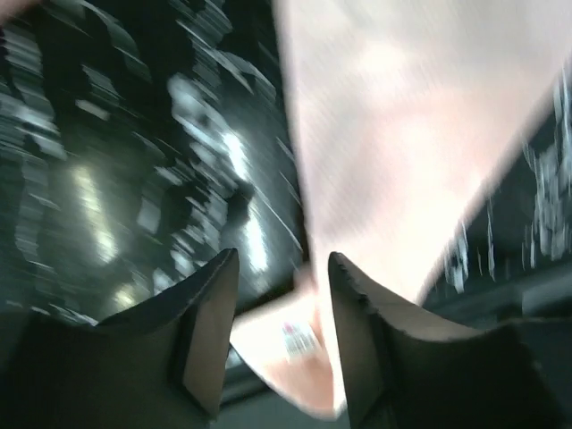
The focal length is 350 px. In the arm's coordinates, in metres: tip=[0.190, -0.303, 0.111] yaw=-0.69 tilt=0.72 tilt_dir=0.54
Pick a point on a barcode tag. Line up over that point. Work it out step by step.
Barcode tag: pixel (300, 341)
Where the gripper would land: (243, 217)
Gap right in the image ~ 0.044 m
Gap up in the image ~ -0.102 m
Image right, in the arm's axes = (cos(yaw), sin(yaw)) = (cos(-0.69), sin(-0.69)) = (0.771, -0.637)
Image up, in the arm's axes = (-sin(yaw), cos(yaw)) = (0.637, 0.771)
Move = gap right * image right + gap up * image up = 0.044 * (0.771, -0.637) + (-0.102) * (0.637, 0.771) = (-0.031, -0.107) m
New position = tip + move = (0.190, -0.303) + (-0.031, -0.107) = (0.159, -0.410) m
Length of the move = sqrt((-0.031)**2 + (-0.107)**2) = 0.111 m
Already lined up (within 0.02 m)? 0.111 >= 0.02, so no
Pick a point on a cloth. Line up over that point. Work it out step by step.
Cloth: pixel (416, 97)
Where the gripper would land: (243, 217)
Gap right in the image ~ 0.130 m
Gap up in the image ~ 0.087 m
Image right, in the arm's axes = (cos(yaw), sin(yaw)) = (cos(-0.69), sin(-0.69)) = (0.771, -0.637)
Image up, in the arm's axes = (-sin(yaw), cos(yaw)) = (0.637, 0.771)
Move = gap right * image right + gap up * image up = 0.130 * (0.771, -0.637) + 0.087 * (0.637, 0.771) = (0.156, -0.016) m
New position = tip + move = (0.190, -0.303) + (0.156, -0.016) = (0.346, -0.319) m
Length of the move = sqrt(0.156**2 + (-0.016)**2) = 0.157 m
Already lined up (within 0.02 m)? 0.157 >= 0.02, so no
